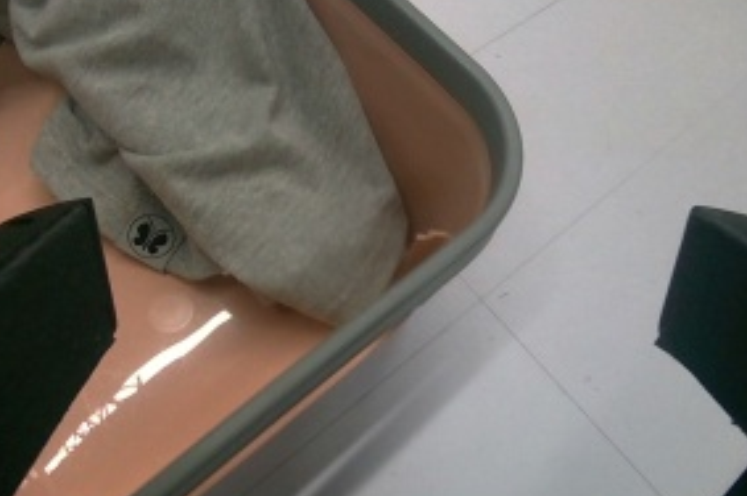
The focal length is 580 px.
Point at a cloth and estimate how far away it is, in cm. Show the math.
Location: (207, 135)
Edge pixels: (55, 192), (306, 9)
Apparent span = √((306 - 55)² + (192 - 9)²) = 311 px
True span ≈ 10.9 cm
Depth = focal length × true span / apparent span = 580 × 10.9 / 311 = 20.3 cm
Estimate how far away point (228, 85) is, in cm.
19.4
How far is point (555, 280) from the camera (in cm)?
22.8
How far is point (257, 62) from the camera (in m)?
0.19
